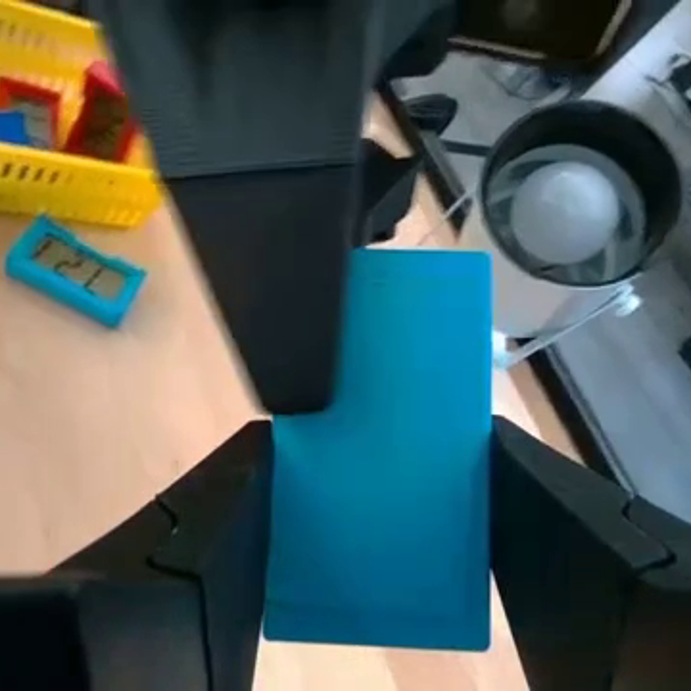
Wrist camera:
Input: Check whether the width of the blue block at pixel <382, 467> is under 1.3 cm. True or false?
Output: False
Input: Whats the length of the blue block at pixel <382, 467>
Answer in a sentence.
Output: The longest visible dimension of the blue block at pixel <382, 467> is 6 cm.
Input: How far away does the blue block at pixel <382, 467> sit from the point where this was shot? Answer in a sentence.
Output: The distance from the camera to the blue block at pixel <382, 467> is 9 cm.
